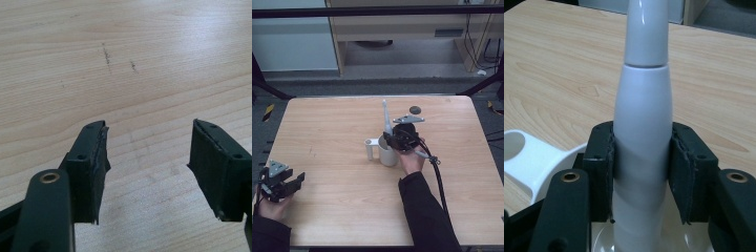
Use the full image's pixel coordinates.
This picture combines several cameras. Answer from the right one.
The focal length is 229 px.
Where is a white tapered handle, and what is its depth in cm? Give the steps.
Position in the image: (642, 121)
Endpoints: (613, 125), (671, 126)
Size in the image = √((671 - 613)² + (126 - 125)²) = 58 px
Real size ≈ 2.2 cm
Distance = focal length · real size / size in the image = 229 · 2.2 / 58 = 8.7 cm
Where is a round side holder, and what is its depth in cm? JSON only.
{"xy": [516, 148], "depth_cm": 12.7}
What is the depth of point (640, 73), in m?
0.077
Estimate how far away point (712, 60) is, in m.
0.298
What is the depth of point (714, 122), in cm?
23.6
